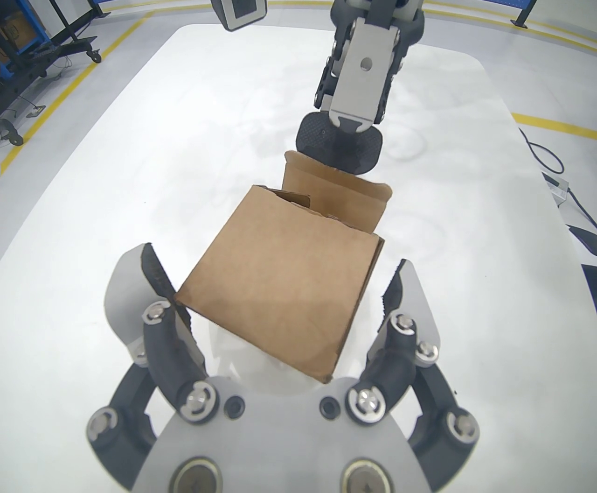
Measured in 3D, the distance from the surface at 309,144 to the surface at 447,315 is 0.18 meters.
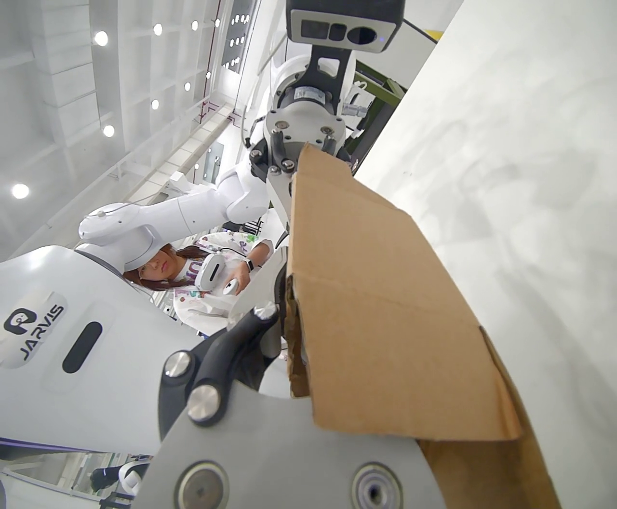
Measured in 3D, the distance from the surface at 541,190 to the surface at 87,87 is 5.66 meters.
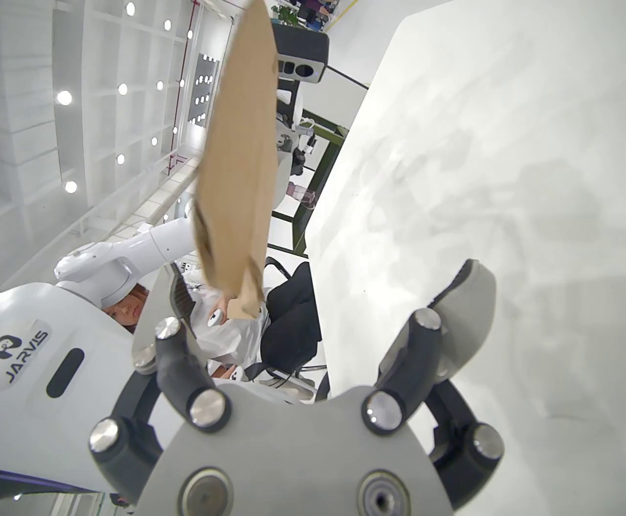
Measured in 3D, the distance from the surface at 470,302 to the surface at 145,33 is 6.71 meters.
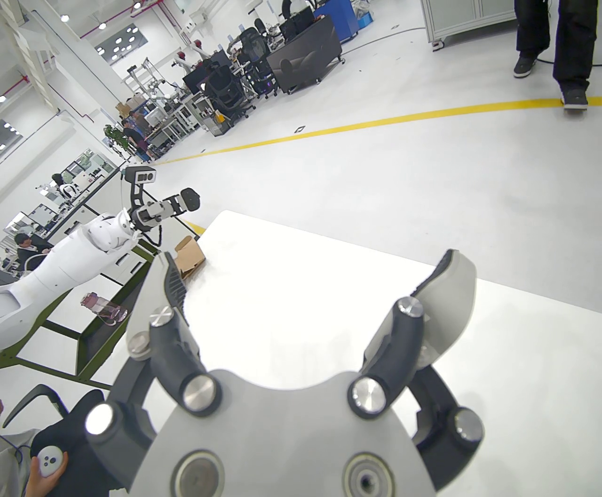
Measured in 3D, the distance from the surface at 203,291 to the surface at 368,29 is 5.30 meters.
